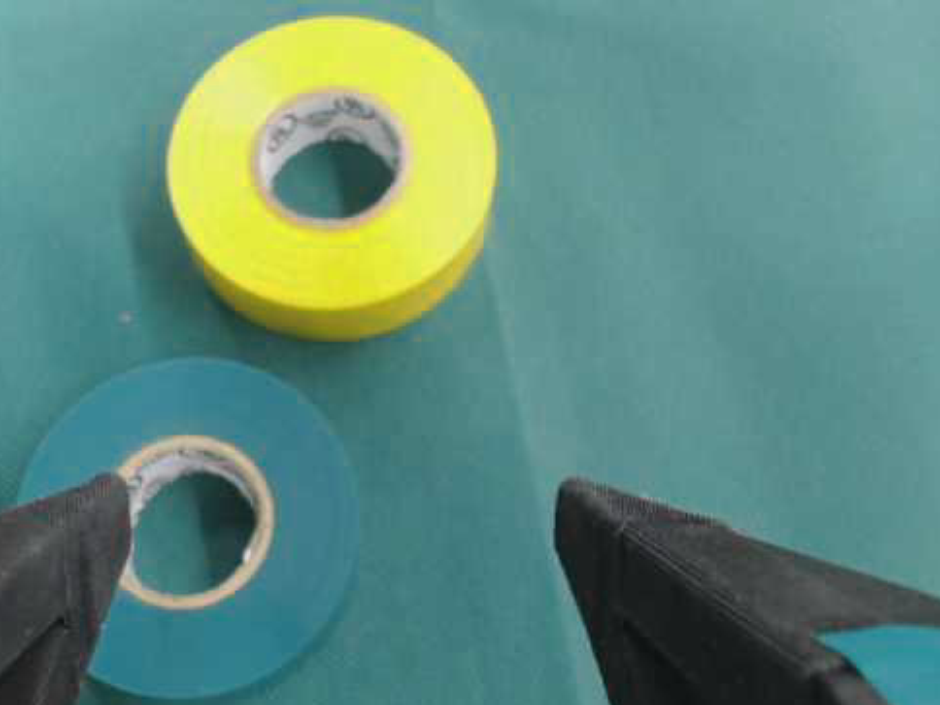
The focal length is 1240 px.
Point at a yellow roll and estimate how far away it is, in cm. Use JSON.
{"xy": [309, 82], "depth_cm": 28.5}
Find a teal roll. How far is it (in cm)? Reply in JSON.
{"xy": [166, 649], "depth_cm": 24.8}
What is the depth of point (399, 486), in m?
0.274
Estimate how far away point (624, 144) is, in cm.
29.6
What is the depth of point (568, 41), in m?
0.305
